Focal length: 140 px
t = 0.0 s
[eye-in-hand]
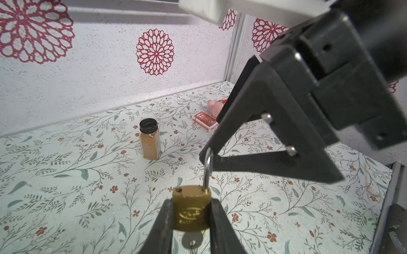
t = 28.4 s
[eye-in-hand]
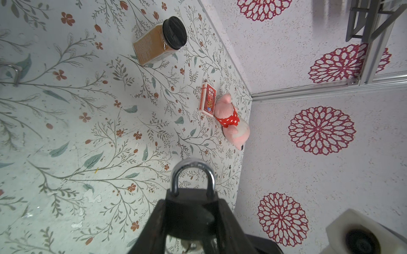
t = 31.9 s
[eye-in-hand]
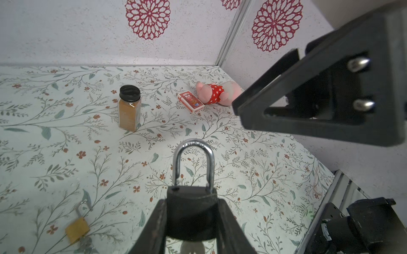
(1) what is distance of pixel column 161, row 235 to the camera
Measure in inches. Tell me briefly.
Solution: Roughly 2.8 inches from the viewpoint.
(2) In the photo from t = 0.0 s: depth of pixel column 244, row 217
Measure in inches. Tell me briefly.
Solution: Roughly 12.1 inches from the viewpoint.
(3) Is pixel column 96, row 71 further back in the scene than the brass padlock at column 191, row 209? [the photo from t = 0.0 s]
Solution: Yes.
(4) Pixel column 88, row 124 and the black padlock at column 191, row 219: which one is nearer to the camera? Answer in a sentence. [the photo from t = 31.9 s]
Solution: The black padlock at column 191, row 219 is closer to the camera.
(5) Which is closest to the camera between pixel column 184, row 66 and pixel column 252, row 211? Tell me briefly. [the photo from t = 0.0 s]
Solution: Pixel column 252, row 211, I think.
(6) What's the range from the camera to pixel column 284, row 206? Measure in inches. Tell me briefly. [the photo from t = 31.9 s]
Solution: 14.7 inches.
